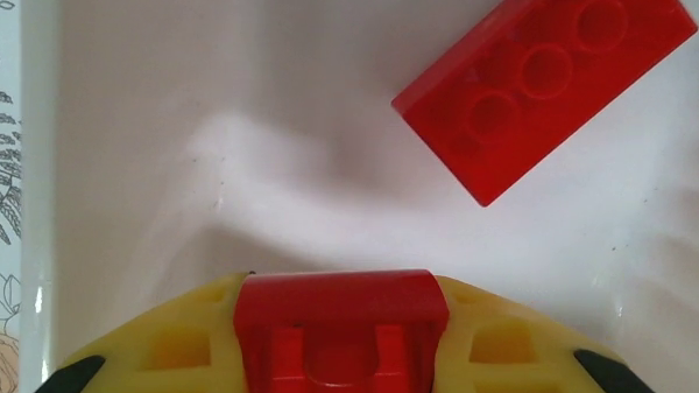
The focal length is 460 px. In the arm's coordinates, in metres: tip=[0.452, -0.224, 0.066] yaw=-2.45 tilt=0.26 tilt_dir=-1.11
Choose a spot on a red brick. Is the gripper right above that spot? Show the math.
Red brick: at (338, 321)
Where the gripper would land: (338, 302)
Error right in the picture: about -0.003 m
Error up in the picture: about 0.013 m (as if seen from straight overhead; perspective puts the point's pixel below the landing spot)
Picture right, in the arm's axes = (cos(yaw), sin(yaw)) = (cos(-2.45), sin(-2.45)) = (-0.770, -0.638)
Picture up, in the arm's axes = (-sin(yaw), cos(yaw)) = (0.638, -0.770)
Move = error right * picture right + error up * picture up = -0.003 * (-0.770, -0.638) + 0.013 * (0.638, -0.770) = (0.011, -0.008) m
Goal = tip + move = (0.452, -0.224) + (0.011, -0.008) = (0.463, -0.232) m
Distance to move = sqrt(0.011^2 + (-0.008)^2) = 0.014 m
Lined up (within 0.02 m)? 0.014 < 0.02, so yes
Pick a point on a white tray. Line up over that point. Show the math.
White tray: at (127, 89)
Where the gripper would land: (338, 302)
Error right in the picture: about -0.057 m
Error up in the picture: about 0.041 m
Picture right, in the arm's axes = (cos(yaw), sin(yaw)) = (cos(-2.45), sin(-2.45)) = (-0.770, -0.638)
Picture up, in the arm's axes = (-sin(yaw), cos(yaw)) = (0.638, -0.770)
Move = error right * picture right + error up * picture up = -0.057 * (-0.770, -0.638) + 0.041 * (0.638, -0.770) = (0.070, 0.005) m
Goal = tip + move = (0.452, -0.224) + (0.070, 0.005) = (0.522, -0.219) m
Distance to move = sqrt(0.070^2 + 0.005^2) = 0.070 m
Lined up before moving (within 0.02 m)? 0.070 >= 0.02, so no
